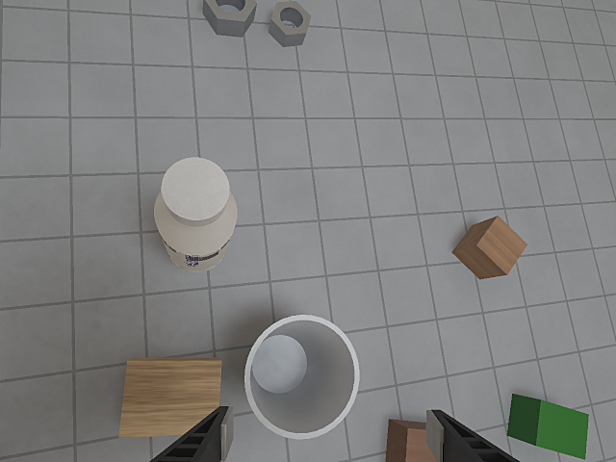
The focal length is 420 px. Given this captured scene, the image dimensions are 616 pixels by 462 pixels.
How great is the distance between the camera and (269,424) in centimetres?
22.8

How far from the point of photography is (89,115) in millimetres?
319

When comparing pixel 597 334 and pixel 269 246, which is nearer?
pixel 269 246

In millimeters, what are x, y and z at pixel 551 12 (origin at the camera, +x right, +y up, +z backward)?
(274, 245, -469)

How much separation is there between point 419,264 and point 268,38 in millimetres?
240

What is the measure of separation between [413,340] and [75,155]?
11.81 inches

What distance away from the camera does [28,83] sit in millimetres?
312

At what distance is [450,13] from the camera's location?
431mm

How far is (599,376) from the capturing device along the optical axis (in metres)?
0.381

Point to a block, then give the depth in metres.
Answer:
[168, 395], 0.266 metres

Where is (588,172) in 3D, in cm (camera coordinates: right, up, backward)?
(29.0, 6.0, -43.1)

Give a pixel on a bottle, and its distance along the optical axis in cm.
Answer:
[195,208], 18.7 cm

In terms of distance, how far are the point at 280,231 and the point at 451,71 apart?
0.243 meters

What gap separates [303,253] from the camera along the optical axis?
337mm

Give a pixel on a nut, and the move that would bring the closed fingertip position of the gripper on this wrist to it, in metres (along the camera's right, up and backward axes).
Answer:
(293, 16), offset (-0.022, 0.266, -0.216)

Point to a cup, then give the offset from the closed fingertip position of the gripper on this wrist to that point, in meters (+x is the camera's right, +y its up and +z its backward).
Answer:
(301,376), offset (-0.013, -0.036, -0.153)

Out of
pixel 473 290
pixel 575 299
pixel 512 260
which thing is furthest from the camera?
pixel 575 299

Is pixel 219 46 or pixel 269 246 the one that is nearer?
pixel 269 246

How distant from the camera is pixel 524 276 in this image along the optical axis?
0.384 metres

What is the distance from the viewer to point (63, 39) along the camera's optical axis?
326 millimetres
